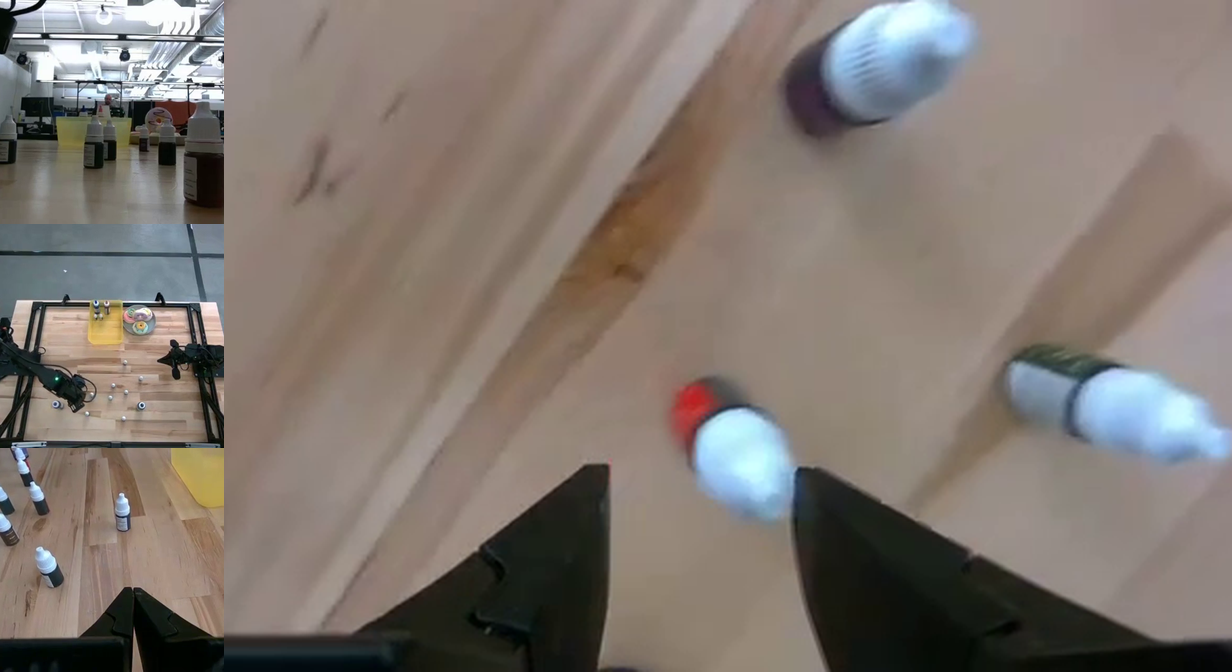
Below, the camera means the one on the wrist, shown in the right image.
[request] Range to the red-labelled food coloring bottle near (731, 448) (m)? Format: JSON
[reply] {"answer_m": 0.12}
